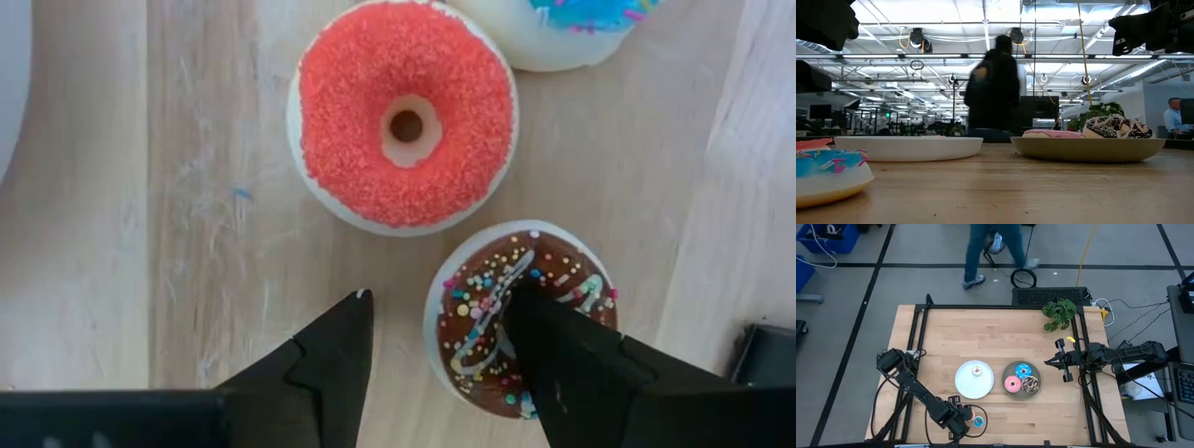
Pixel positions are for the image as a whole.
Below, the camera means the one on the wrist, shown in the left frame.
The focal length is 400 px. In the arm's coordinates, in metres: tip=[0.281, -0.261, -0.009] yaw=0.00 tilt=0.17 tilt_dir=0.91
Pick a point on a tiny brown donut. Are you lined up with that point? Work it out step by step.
Tiny brown donut: pixel (478, 322)
Where the gripper would land: (438, 297)
Error right in the picture: about 0.005 m
Error up in the picture: about 0.002 m
Picture right, in the arm's axes = (cos(yaw), sin(yaw)) = (cos(0.00), sin(0.00)) = (1.000, 0.000)
Picture up, in the arm's axes = (-sin(yaw), cos(yaw)) = (0.000, 1.000)
Move = error right * picture right + error up * picture up = 0.005 * (1.000, 0.000) + 0.002 * (0.000, 1.000) = (0.005, 0.002) m
Target = tip + move = (0.281, -0.261) + (0.005, 0.002) = (0.286, -0.259) m
Distance to move = sqrt(0.005^2 + 0.002^2) = 0.005 m
Lined up (within 0.02 m)? 0.005 < 0.02, so yes
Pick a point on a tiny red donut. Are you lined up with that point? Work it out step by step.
Tiny red donut: pixel (405, 115)
Where the gripper would land: (438, 297)
Error right in the picture: about -0.011 m
Error up in the picture: about 0.047 m
Picture right, in the arm's axes = (cos(yaw), sin(yaw)) = (cos(0.00), sin(0.00)) = (1.000, 0.000)
Picture up, in the arm's axes = (-sin(yaw), cos(yaw)) = (0.000, 1.000)
Move = error right * picture right + error up * picture up = -0.011 * (1.000, 0.000) + 0.047 * (0.000, 1.000) = (-0.011, 0.047) m
Target = tip + move = (0.281, -0.261) + (-0.011, 0.047) = (0.270, -0.214) m
Distance to move = sqrt((-0.011)^2 + 0.047^2) = 0.048 m
Lined up (within 0.02 m)? 0.048 >= 0.02, so no
